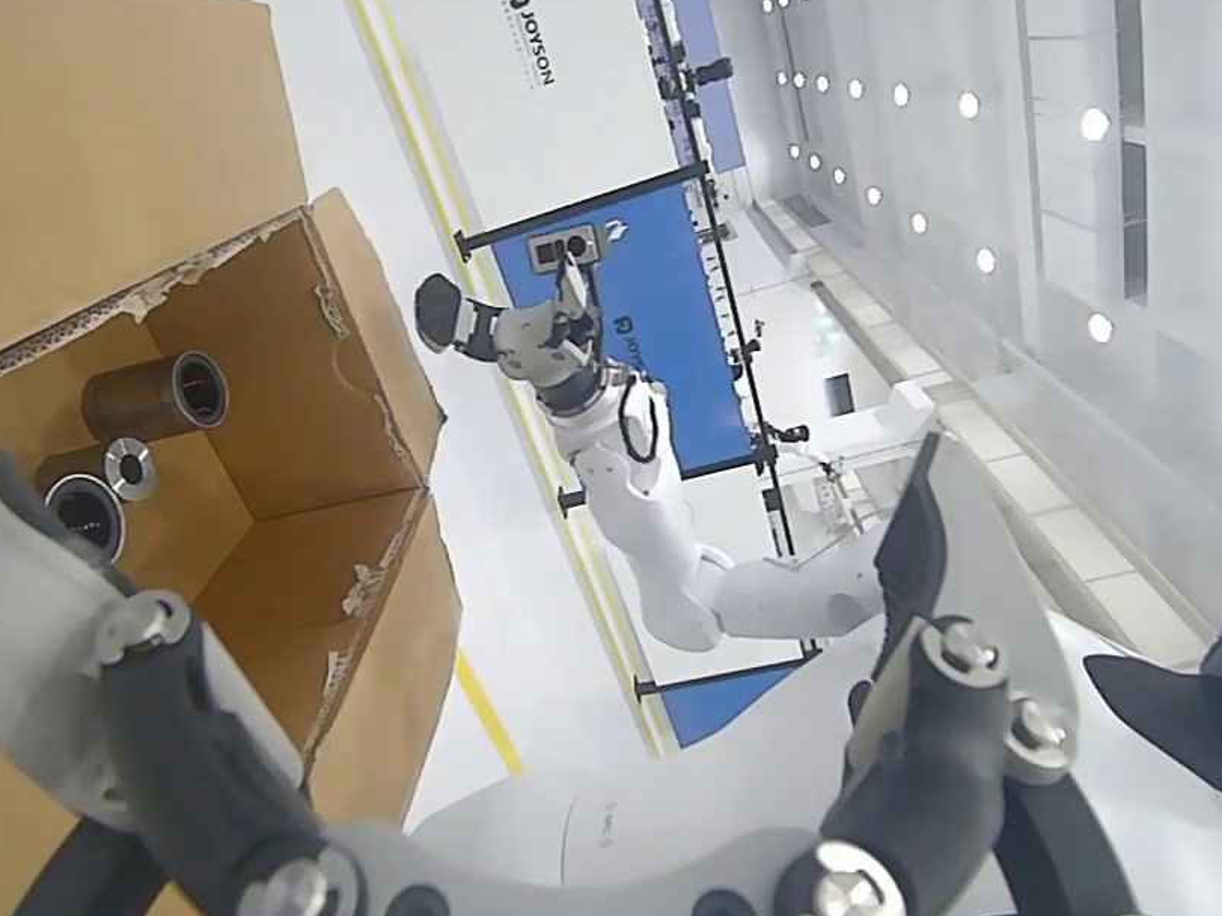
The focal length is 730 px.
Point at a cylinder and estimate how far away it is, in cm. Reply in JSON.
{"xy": [178, 393], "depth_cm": 45.4}
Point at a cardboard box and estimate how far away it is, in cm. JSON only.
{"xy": [71, 167], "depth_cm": 25.9}
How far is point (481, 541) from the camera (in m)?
2.751
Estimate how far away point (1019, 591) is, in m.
0.095
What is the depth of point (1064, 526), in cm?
579.8
